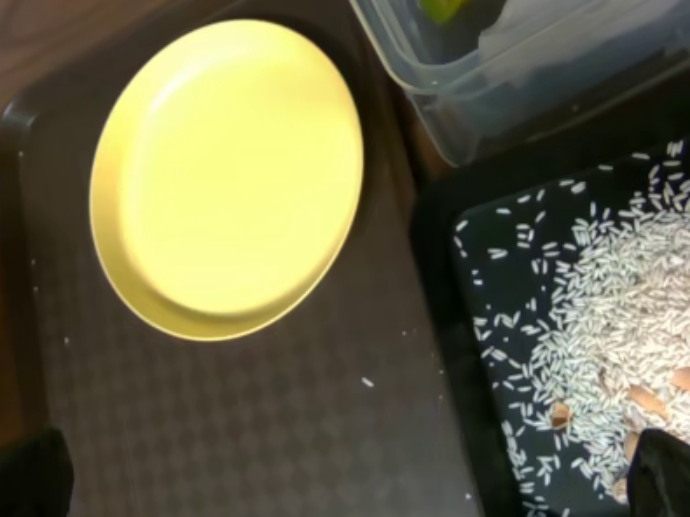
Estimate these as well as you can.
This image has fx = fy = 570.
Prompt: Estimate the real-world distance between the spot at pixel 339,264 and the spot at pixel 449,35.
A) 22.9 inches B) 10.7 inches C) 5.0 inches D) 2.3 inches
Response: C)

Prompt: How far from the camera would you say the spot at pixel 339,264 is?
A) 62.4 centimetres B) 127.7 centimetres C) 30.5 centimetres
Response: C)

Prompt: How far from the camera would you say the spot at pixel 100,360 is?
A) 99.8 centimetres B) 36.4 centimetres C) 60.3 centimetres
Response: B)

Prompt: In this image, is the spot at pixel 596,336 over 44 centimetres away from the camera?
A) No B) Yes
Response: A)

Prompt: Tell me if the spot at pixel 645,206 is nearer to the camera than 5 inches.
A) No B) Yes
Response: A)

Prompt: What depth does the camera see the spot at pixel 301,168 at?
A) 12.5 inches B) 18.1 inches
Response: A)

